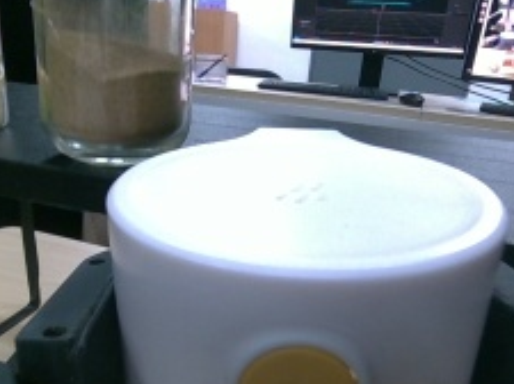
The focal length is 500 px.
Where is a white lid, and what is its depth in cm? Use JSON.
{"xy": [300, 200], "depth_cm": 7.3}
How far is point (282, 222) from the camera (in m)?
0.066
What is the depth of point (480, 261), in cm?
6.4
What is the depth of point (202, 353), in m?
0.064
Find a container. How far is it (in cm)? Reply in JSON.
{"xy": [307, 243], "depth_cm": 6.1}
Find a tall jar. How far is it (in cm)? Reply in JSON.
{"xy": [110, 17], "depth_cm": 16.4}
